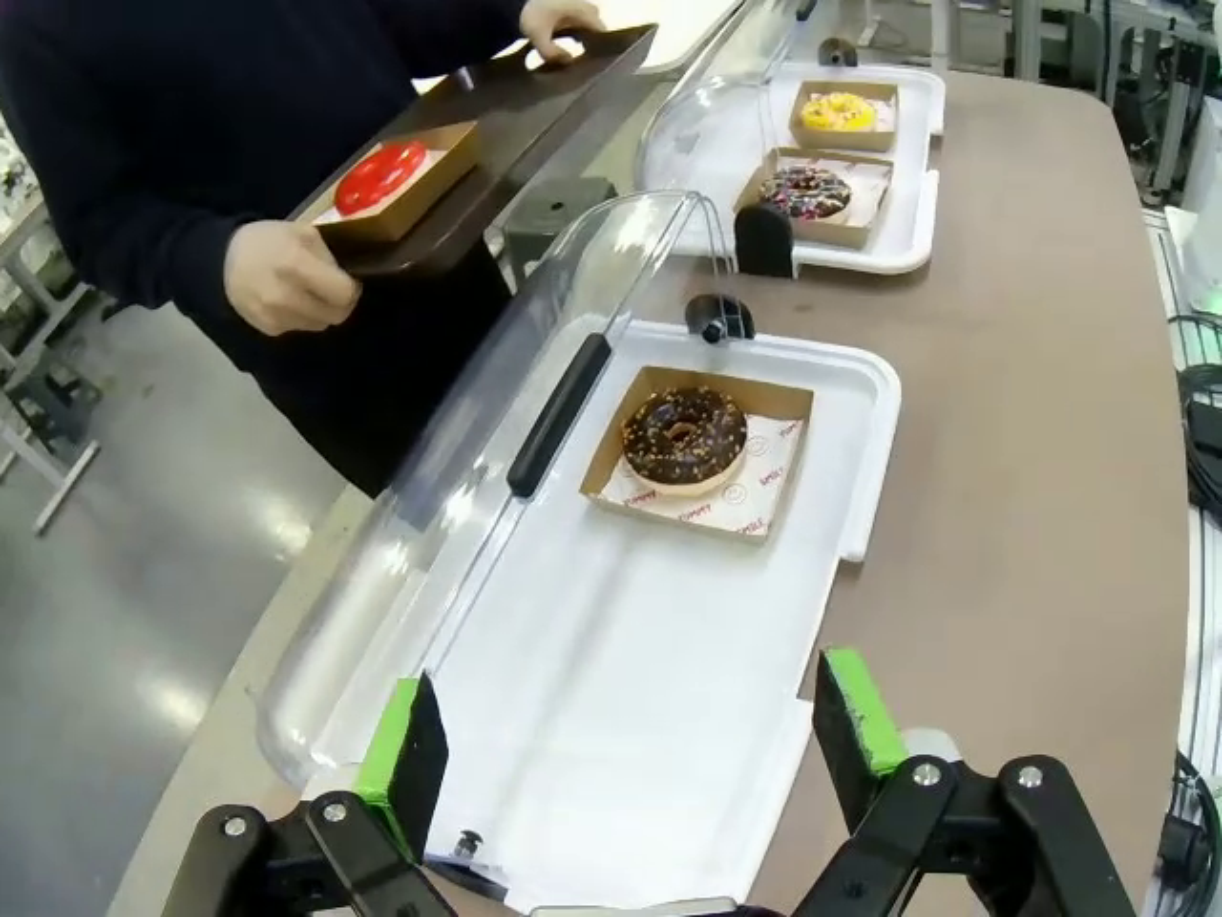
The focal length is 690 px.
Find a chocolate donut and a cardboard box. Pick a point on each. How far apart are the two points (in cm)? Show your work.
Chocolate donut: pixel (684, 438), depth ≈ 49.5 cm
Cardboard box: pixel (745, 507), depth ≈ 48.2 cm
Gap in the image plane ≈ 6.5 cm
Depth gap = 49.5 - 48.2 = 1.3 cm
Straight-line distance = √(gap in the image plane² + depth gap²) = √(6.5² + 1.3²) = 6.6 cm
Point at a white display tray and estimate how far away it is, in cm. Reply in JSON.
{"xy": [617, 658], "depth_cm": 44.1}
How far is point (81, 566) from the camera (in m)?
2.048
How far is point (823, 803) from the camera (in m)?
0.362
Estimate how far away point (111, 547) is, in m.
2.051
